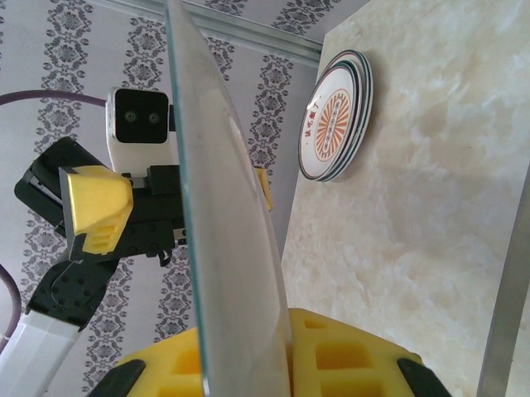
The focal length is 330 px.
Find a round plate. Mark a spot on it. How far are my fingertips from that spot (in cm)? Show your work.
Where the fingertips would meet: pixel (267, 324), depth ~ 9.3 cm
Round plate: pixel (326, 123), depth ~ 51.5 cm
Forward = object depth - fingertip depth = 51.5 - 9.3 = 42.2 cm
Right of the fingertips ~ 9.7 cm
Down from the fingertips ~ -15.9 cm
Total distance = sqrt(forward**2 + right**2 + down**2) = sqrt(42.2**2 + 9.7**2 + (-15.9)**2) = 46.1 cm
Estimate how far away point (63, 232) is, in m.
0.303
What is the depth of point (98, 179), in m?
0.175
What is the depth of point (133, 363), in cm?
6.2
